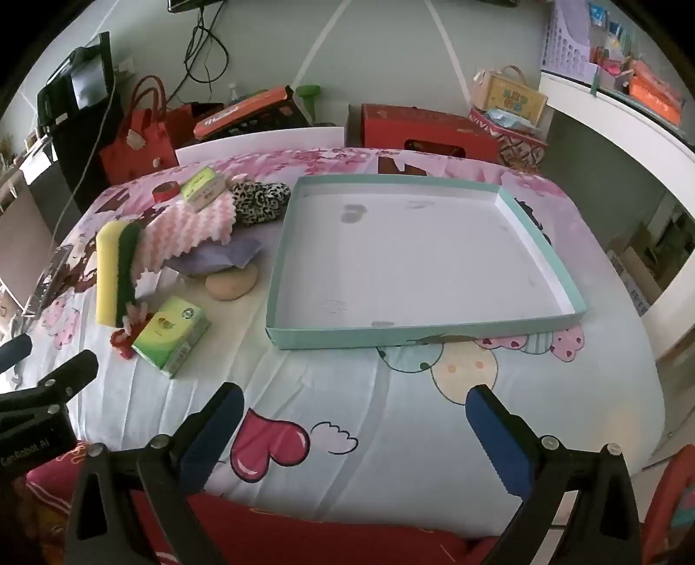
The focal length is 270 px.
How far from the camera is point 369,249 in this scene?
0.267 metres

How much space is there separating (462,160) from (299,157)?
1.020 ft

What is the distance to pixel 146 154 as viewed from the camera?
0.448 meters

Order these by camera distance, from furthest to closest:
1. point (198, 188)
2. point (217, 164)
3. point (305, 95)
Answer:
point (305, 95)
point (217, 164)
point (198, 188)

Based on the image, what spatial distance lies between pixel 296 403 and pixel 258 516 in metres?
0.083

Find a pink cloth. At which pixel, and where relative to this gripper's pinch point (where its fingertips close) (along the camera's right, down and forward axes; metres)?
(190, 230), offset (-0.157, -0.111, 0.088)

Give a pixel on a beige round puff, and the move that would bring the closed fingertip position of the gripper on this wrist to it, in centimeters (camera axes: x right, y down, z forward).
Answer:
(230, 283), offset (-10.9, -5.8, 9.1)

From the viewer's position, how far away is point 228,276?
0.221m

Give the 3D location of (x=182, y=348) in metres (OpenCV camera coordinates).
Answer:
(-0.135, 0.033, 0.181)

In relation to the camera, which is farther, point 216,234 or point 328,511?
point 216,234

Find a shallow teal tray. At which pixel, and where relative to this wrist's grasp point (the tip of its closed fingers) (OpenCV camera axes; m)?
(416, 337), offset (0.046, -0.015, 0.062)

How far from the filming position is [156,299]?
0.224 metres

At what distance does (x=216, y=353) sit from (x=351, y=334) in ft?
0.362

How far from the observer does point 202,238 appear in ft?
0.674

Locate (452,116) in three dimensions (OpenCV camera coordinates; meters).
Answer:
(0.297, -0.563, 0.601)

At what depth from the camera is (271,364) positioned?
191 millimetres

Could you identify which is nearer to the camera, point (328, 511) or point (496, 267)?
point (328, 511)

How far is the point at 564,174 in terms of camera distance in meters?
0.711

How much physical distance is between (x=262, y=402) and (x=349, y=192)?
276mm

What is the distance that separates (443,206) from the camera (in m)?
0.321

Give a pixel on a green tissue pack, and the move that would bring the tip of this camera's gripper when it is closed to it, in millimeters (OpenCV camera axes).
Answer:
[173, 339], offset (-141, -11, 46)
